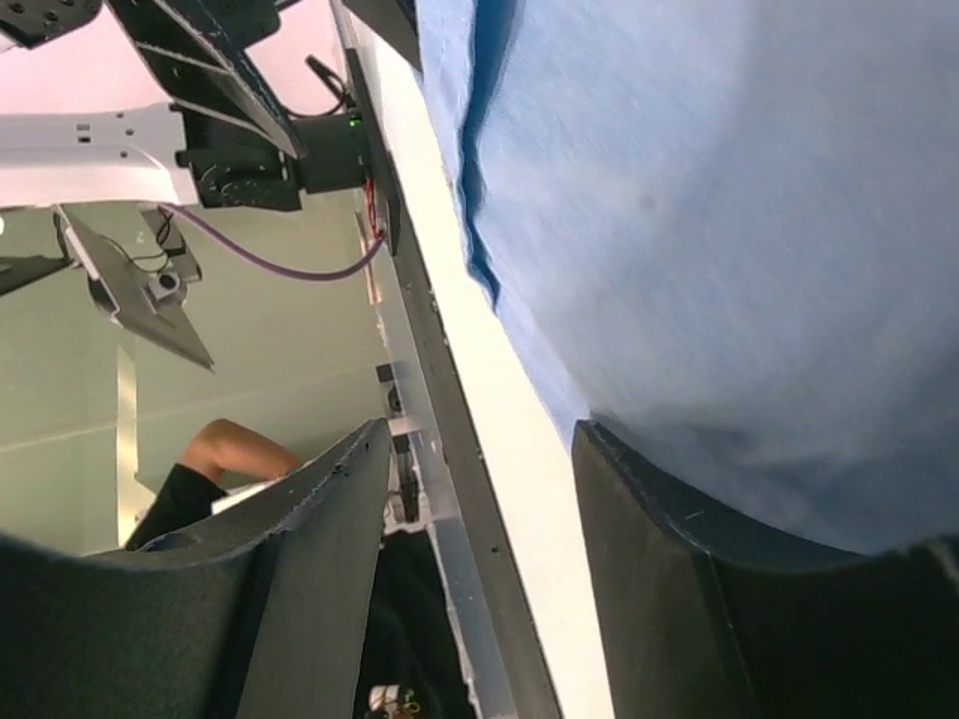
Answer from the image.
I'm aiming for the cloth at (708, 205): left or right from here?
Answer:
right
